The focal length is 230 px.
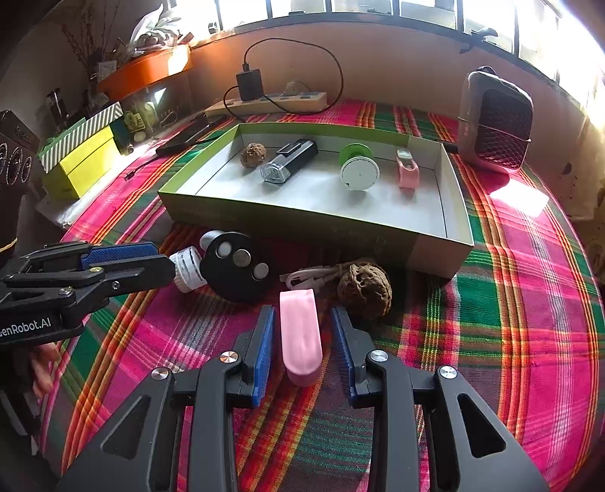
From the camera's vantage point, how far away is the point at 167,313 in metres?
0.138

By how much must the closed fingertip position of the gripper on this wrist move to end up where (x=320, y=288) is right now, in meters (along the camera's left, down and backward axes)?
(-0.010, -0.016, -0.005)

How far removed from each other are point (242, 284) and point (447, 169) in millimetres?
195

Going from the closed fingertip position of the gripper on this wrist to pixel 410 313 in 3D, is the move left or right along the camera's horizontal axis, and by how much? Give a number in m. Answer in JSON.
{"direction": "right", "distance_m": 0.064}

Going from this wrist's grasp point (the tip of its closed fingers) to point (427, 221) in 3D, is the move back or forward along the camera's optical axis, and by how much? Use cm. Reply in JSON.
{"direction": "forward", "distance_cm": 4.0}

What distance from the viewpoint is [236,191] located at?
0.704 ft

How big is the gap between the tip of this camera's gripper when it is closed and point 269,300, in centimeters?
2.4

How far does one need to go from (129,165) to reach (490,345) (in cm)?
55.2

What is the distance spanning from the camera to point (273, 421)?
0.095 metres

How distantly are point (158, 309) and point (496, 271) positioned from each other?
0.254 m

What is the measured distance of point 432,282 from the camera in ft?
0.444

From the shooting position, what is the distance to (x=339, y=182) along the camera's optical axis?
8.20 inches

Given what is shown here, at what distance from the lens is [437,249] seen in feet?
0.396

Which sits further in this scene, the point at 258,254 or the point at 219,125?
the point at 219,125

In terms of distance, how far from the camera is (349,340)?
0.291 ft

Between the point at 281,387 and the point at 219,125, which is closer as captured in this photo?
the point at 281,387

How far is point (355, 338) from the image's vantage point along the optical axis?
89 millimetres

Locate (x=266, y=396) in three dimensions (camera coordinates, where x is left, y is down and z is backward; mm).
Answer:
(18, 74, -104)

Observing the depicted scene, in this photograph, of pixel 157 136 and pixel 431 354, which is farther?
pixel 157 136

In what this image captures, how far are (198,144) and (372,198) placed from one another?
0.296 meters

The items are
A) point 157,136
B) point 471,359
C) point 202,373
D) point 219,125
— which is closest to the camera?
point 202,373

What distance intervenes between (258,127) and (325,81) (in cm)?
30.4

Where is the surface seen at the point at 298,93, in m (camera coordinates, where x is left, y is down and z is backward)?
(0.005, -0.325, -0.393)

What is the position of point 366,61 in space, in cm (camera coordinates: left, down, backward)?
(-13.6, -40.3, -35.0)

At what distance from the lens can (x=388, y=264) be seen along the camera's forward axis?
145mm

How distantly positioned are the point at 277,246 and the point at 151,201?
186mm

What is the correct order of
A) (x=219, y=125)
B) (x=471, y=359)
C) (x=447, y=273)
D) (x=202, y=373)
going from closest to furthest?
(x=202, y=373)
(x=471, y=359)
(x=447, y=273)
(x=219, y=125)
